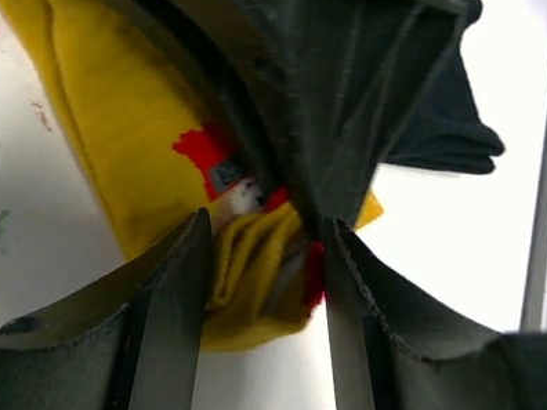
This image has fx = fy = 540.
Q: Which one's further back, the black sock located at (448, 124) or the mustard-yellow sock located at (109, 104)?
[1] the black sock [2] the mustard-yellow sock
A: 1
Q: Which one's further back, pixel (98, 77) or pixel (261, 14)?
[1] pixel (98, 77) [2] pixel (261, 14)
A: 1
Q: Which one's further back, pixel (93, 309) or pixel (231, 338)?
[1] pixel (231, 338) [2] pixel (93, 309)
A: 1
